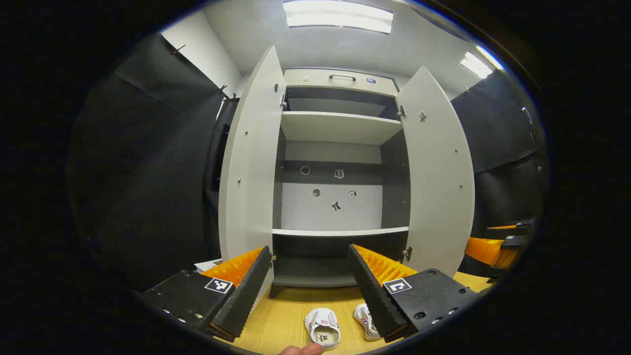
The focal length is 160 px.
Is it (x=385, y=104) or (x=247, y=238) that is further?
(x=385, y=104)

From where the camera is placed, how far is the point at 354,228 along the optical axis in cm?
64.9

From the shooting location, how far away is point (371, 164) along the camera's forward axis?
66.8 cm

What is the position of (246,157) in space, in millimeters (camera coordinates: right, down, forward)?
(-119, -45, 255)

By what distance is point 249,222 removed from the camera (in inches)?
10.35

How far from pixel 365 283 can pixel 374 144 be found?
2.258 ft

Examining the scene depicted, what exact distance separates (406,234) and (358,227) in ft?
0.862

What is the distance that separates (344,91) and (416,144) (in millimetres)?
370

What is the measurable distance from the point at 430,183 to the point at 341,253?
45.2 cm

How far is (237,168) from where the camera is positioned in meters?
0.225

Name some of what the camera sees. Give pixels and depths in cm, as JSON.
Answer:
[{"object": "open shoe cabinet", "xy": [340, 127], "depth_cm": 55.3}]

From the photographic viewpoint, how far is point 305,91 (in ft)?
1.830

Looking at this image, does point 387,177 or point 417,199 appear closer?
point 417,199

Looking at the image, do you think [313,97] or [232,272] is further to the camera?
[313,97]

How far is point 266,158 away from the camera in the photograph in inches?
14.54

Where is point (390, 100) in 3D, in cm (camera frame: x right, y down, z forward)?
(32.7, -38.9, 54.3)

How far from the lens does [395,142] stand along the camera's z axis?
0.548m

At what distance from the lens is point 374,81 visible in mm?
553
